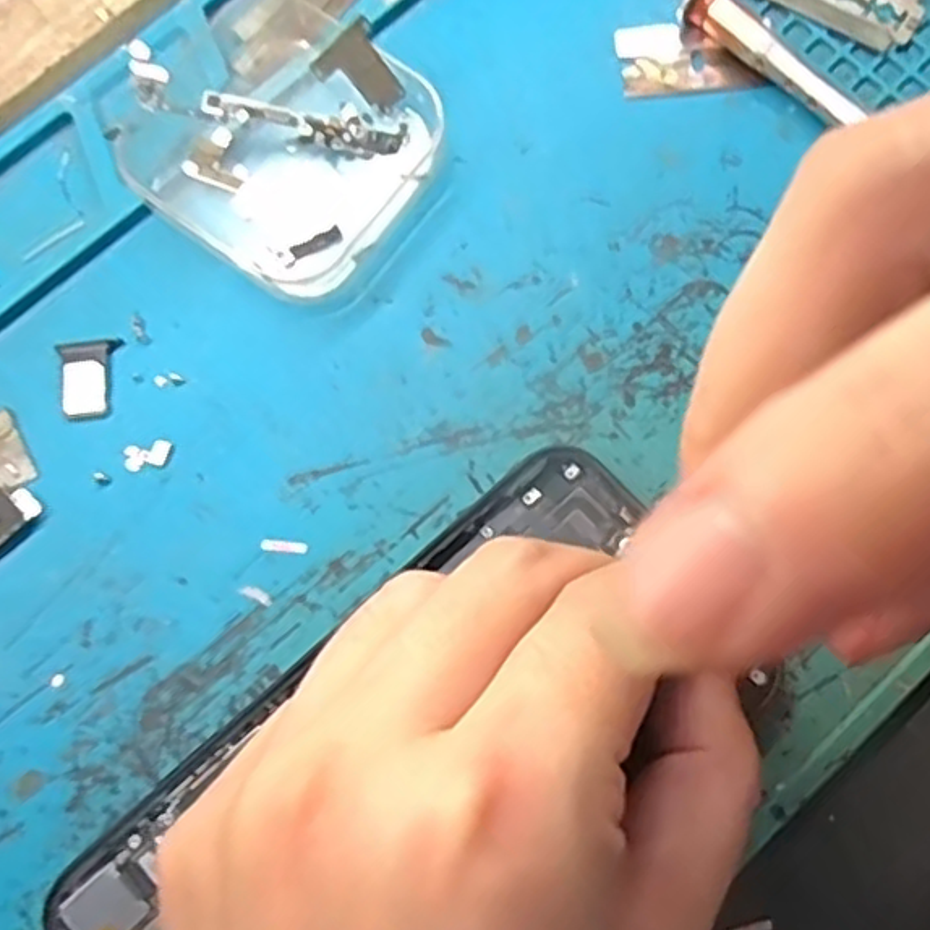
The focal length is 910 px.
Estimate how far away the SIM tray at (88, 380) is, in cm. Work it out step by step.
Opposite edges: (87, 340), (87, 420)
True size ≈ 1.9 cm
Size in pixels = 420 - 340 = 80 px
Depth = focal length · true size / size in pixels = 910 · 1.9 / 80 = 21.6 cm
